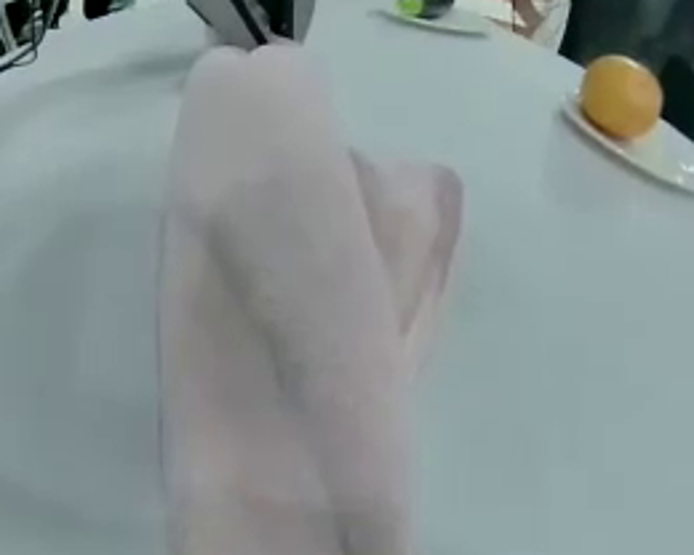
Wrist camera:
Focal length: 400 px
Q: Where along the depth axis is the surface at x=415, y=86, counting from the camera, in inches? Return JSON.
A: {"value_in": 13.1}
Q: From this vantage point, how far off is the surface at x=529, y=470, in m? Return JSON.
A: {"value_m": 0.115}
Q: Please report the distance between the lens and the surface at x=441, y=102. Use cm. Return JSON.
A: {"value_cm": 31.5}
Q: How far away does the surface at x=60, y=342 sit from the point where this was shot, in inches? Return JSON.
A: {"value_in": 5.7}
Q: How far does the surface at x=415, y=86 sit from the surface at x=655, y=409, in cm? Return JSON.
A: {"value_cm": 29.5}
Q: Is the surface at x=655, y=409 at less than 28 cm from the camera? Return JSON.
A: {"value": true}
